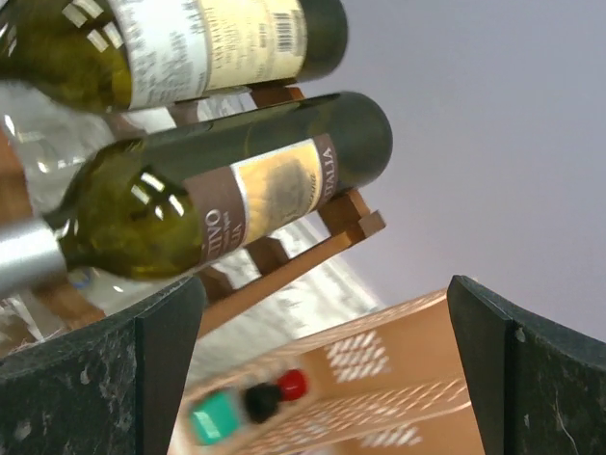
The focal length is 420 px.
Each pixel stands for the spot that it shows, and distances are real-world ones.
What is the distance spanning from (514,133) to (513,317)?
40.7cm

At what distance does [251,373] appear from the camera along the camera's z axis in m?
0.50

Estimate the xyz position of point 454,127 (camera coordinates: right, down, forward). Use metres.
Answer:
(0.174, -0.115, 0.467)

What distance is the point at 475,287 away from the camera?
0.394 ft

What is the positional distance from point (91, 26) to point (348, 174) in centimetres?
15.9

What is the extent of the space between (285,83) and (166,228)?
171mm

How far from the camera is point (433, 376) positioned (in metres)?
0.40

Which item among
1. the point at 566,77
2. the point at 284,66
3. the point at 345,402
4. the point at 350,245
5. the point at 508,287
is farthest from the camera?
the point at 508,287

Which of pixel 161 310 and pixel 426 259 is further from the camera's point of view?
pixel 426 259

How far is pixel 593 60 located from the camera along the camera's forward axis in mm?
365

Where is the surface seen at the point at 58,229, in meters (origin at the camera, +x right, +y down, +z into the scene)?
(-0.102, 0.001, 0.183)

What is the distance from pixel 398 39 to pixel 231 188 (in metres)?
0.33

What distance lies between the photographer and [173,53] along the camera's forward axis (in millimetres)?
228

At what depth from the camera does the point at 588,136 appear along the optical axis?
403 millimetres

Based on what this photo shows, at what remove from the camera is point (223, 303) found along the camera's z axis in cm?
24.2

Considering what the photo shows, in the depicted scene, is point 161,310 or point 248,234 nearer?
point 161,310

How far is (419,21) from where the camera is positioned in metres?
0.42

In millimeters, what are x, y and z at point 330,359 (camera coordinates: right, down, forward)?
(35, 162, 513)

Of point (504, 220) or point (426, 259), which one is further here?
point (426, 259)

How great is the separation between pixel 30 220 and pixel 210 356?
0.33 m

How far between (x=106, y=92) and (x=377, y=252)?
1.571ft

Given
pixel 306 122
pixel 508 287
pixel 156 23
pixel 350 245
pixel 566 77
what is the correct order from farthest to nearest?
pixel 508 287 → pixel 566 77 → pixel 350 245 → pixel 306 122 → pixel 156 23

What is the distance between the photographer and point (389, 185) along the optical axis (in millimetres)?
555
